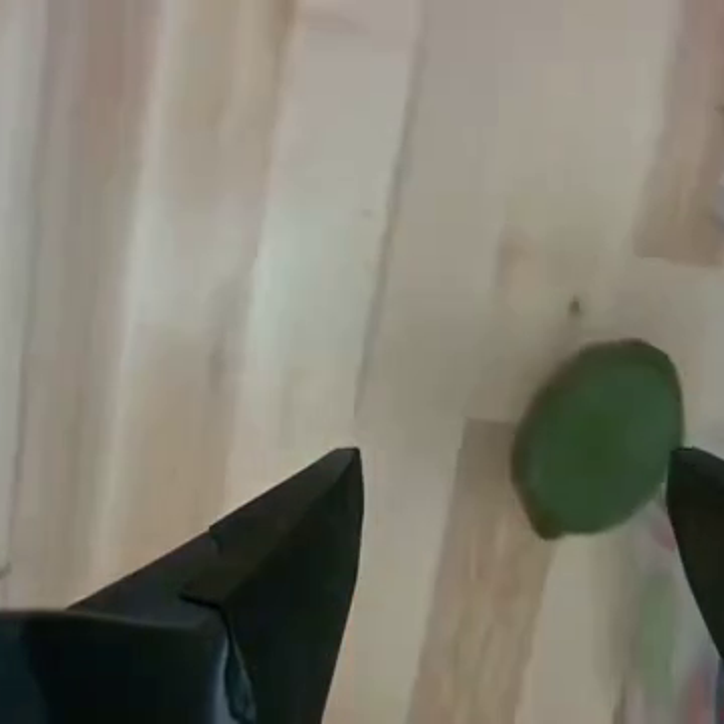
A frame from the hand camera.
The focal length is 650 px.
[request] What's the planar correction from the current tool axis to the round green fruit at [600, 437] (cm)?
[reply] right: 3.8 centimeters, down: 4.2 centimeters
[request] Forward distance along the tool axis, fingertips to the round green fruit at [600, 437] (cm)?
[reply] 10.3 centimeters
